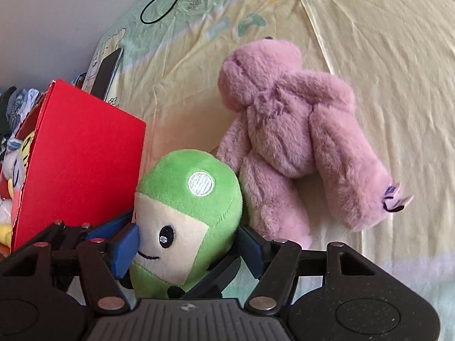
Q1. If you scanned the image starting at its left edge, which would you reach last, the pink plush toy or the green plush doll?
A1. The pink plush toy.

Q2. If I nudge the green plush doll away from the pink plush toy, which way does it travel in the photo, left or right?
A2. Left.

